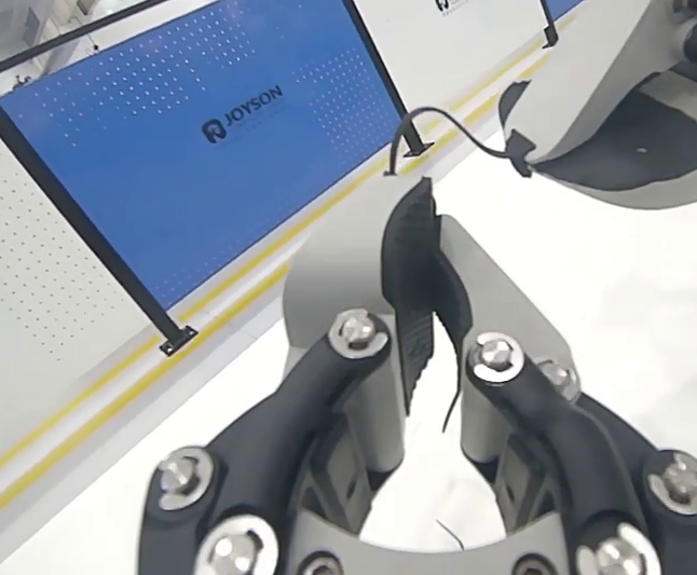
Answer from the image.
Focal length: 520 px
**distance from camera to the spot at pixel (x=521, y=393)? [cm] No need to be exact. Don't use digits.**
Eight centimetres

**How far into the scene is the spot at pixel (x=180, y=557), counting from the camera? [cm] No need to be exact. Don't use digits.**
Seven centimetres

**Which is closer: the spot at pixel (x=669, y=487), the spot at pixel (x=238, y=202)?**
The spot at pixel (x=669, y=487)

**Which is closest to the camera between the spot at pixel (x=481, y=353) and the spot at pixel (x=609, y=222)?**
The spot at pixel (x=481, y=353)

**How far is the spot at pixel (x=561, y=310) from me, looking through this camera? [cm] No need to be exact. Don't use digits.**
Thirty-three centimetres

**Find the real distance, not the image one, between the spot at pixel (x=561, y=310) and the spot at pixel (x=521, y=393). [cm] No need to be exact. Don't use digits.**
Twenty-seven centimetres

